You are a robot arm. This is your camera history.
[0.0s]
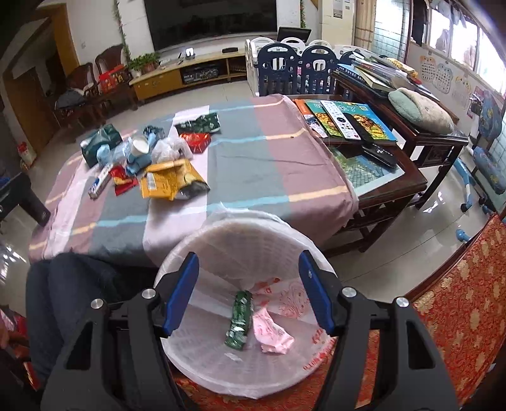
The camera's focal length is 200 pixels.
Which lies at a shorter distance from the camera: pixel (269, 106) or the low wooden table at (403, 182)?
The low wooden table at (403, 182).
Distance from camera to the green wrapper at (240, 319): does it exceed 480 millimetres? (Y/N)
N.
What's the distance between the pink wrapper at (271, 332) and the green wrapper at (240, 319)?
78 millimetres.
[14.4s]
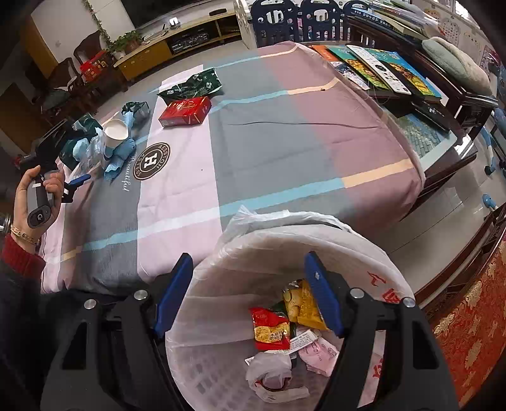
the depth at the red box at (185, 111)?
306 millimetres.
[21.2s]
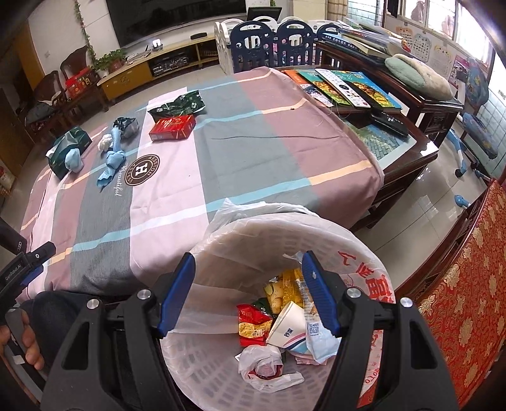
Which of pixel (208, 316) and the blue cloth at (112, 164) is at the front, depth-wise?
Pixel (208, 316).
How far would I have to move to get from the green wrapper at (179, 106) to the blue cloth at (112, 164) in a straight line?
203 millimetres.
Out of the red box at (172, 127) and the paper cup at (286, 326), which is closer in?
The paper cup.
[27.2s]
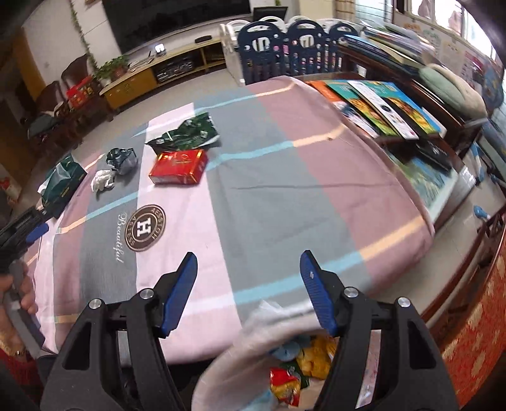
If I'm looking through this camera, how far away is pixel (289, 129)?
331 millimetres.
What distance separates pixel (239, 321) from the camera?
182 millimetres.
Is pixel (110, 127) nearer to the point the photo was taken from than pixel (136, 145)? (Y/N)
N.
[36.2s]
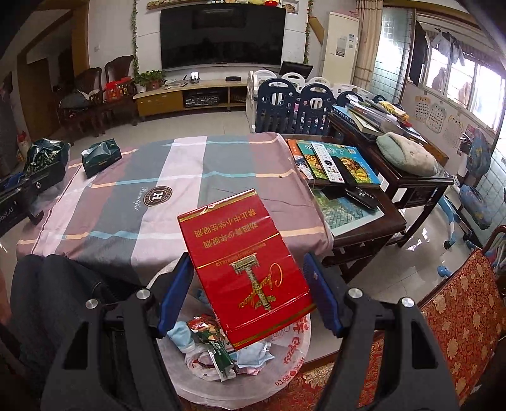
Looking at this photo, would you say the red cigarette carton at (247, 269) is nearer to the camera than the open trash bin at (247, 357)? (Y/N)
Y.
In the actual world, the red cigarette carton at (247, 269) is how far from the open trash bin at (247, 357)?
286 millimetres.
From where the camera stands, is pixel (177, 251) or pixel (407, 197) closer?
Pixel (177, 251).
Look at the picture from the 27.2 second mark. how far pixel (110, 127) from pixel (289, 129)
2154 millimetres.
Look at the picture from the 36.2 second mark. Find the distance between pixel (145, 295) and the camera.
69 millimetres.
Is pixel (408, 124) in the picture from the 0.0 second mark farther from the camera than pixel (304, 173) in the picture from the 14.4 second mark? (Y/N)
Y.
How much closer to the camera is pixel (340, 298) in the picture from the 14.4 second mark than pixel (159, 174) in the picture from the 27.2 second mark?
218 millimetres.
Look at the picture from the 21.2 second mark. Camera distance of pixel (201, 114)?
401 millimetres.
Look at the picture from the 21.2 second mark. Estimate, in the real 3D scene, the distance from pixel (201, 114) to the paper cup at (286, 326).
445 millimetres.
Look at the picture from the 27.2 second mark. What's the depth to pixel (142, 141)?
391 millimetres.
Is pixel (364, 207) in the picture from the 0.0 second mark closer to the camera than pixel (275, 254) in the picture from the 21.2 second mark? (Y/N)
N.
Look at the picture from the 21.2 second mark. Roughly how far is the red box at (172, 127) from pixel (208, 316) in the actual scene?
352 millimetres.
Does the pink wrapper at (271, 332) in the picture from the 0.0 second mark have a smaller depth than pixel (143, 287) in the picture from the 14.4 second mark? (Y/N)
N.
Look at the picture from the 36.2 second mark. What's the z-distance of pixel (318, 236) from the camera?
397 millimetres.
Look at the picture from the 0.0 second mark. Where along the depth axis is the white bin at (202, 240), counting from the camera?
316 millimetres.
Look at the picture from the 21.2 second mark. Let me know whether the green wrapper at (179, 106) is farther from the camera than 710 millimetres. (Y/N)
N.
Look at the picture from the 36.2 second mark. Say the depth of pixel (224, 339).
291 millimetres.
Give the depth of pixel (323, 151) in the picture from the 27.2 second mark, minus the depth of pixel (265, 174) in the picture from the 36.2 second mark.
-257 millimetres.
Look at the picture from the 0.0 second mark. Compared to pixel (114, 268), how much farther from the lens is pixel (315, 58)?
928 millimetres.
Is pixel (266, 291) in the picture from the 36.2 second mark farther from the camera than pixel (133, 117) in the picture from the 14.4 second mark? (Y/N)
N.
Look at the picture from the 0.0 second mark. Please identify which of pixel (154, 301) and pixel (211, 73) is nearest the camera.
Pixel (154, 301).
